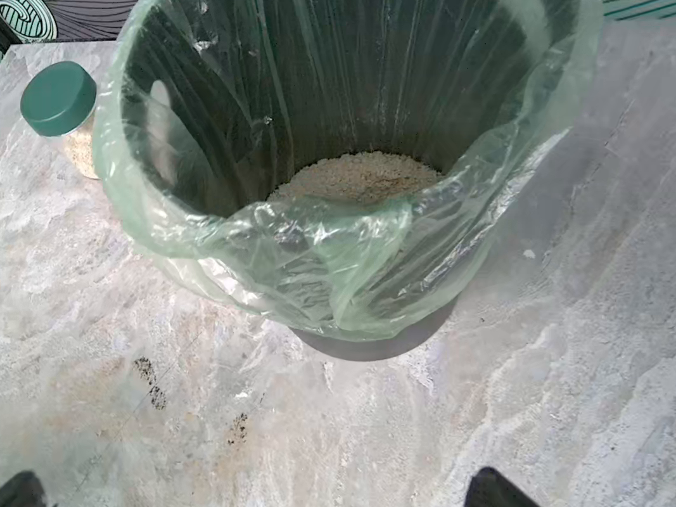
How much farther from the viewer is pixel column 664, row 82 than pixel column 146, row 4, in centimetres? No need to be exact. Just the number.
25

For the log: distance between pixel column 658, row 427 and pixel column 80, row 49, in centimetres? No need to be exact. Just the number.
78

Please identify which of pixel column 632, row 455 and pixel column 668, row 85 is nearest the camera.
pixel column 632, row 455

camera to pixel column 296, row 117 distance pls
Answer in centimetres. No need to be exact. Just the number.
35

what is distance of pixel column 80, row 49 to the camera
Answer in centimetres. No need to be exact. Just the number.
59

